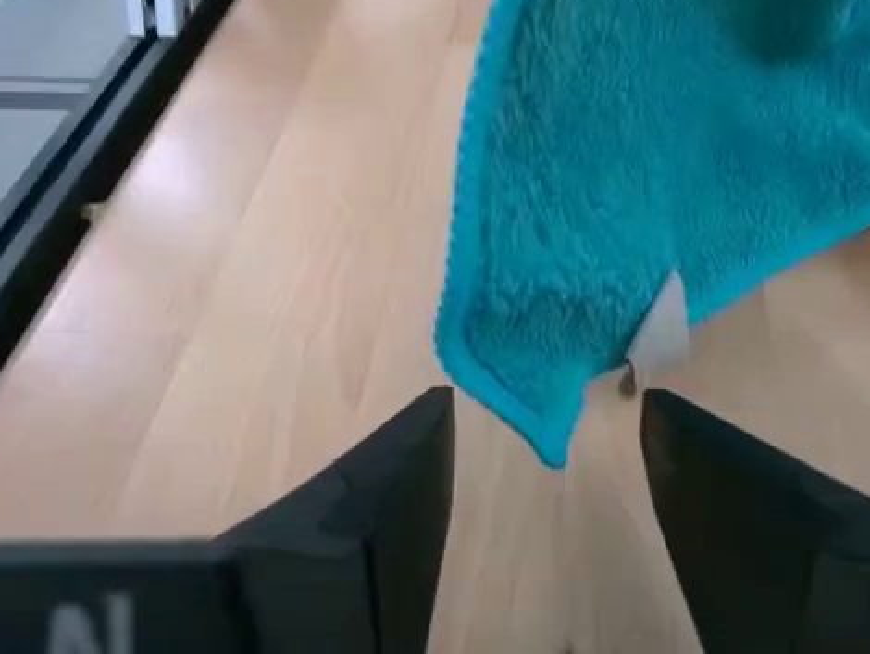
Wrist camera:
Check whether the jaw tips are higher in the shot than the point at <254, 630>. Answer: yes
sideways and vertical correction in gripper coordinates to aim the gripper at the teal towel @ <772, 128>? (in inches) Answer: right: 2.3 inches / up: 1.9 inches
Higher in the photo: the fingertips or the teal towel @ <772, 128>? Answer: the teal towel @ <772, 128>
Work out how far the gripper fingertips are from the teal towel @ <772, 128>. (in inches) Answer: 4.0 inches
